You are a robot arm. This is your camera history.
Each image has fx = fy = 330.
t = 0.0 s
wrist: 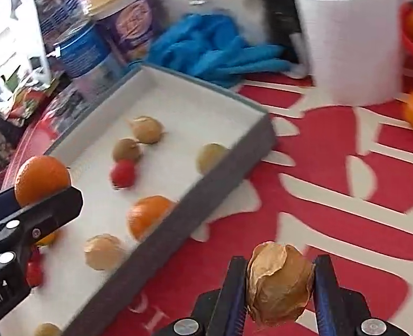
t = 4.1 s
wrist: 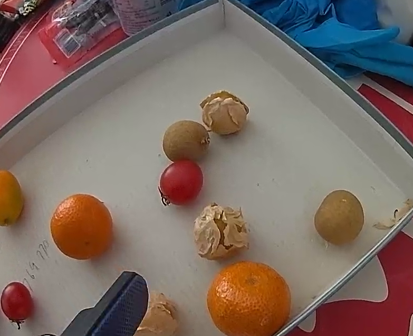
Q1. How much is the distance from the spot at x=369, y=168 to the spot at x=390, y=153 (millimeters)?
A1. About 19 mm, straight-line.

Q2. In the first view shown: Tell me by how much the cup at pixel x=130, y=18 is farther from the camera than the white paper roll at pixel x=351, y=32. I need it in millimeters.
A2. I'd say 153 mm.

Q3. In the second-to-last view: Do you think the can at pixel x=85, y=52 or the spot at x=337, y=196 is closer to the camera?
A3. That would be the spot at x=337, y=196.

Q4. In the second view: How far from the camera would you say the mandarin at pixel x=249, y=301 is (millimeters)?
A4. 125 mm, roughly.

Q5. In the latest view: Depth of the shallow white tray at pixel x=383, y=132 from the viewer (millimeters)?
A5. 158 mm, roughly.

